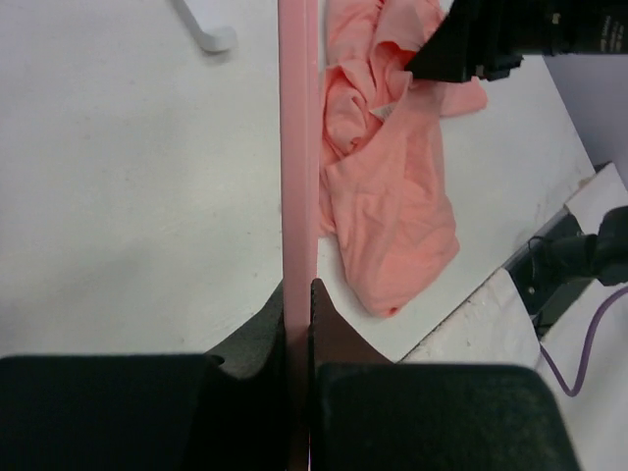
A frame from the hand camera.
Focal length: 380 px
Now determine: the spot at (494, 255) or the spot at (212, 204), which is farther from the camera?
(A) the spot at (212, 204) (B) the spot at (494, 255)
B
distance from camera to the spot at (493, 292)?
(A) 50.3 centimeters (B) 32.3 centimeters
A
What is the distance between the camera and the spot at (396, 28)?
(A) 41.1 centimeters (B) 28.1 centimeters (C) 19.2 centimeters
A
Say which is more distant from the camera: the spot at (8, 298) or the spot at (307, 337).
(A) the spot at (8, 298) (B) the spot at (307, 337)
A
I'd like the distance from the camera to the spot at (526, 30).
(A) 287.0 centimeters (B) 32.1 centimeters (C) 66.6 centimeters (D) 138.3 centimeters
B
